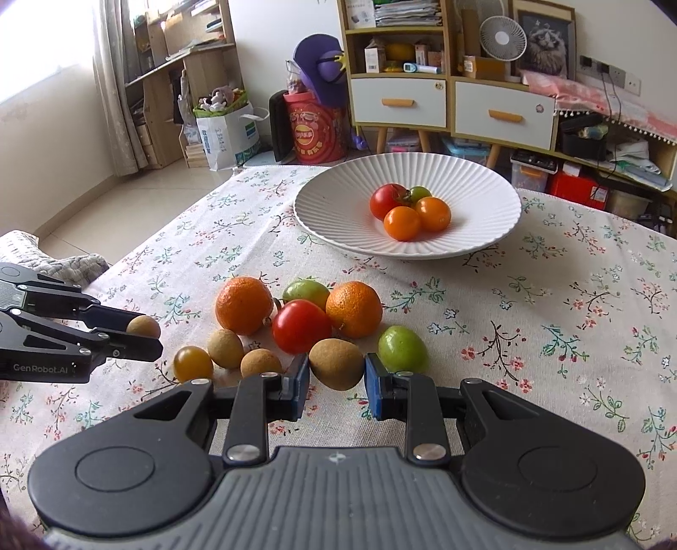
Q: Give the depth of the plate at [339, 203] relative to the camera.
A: Around 30.2 cm.
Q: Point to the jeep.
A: Not in view.
